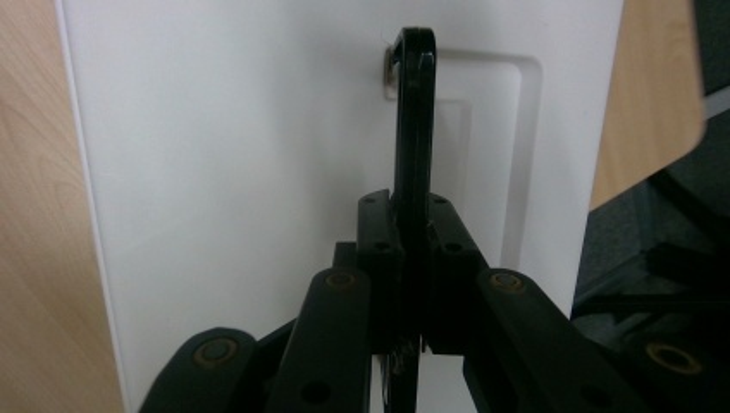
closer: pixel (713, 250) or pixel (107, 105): Pixel (107, 105).
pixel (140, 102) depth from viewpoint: 20.7 cm.
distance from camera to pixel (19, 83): 19.5 cm.
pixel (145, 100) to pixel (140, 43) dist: 3.0 cm.
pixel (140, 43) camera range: 20.1 cm.
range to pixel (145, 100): 20.7 cm.
